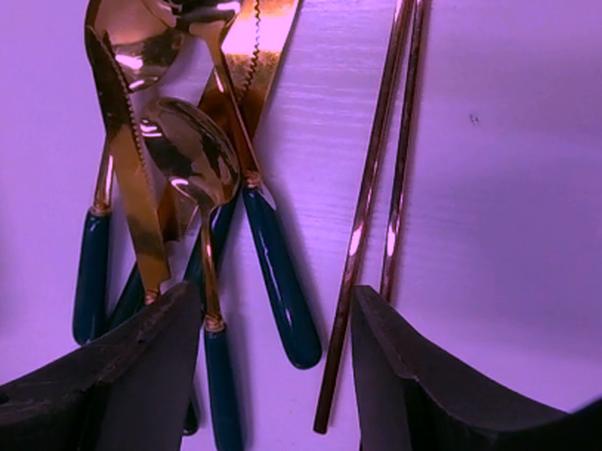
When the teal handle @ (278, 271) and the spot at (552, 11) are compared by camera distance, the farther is the teal handle @ (278, 271).
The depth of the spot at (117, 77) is 8.4 in.
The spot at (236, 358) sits 10.5 in from the camera.
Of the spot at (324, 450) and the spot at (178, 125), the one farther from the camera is the spot at (324, 450).
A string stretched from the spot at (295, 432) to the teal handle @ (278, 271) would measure 3.6 in.
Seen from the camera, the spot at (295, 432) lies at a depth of 10.8 in.
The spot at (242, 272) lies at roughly 9.7 in from the camera.
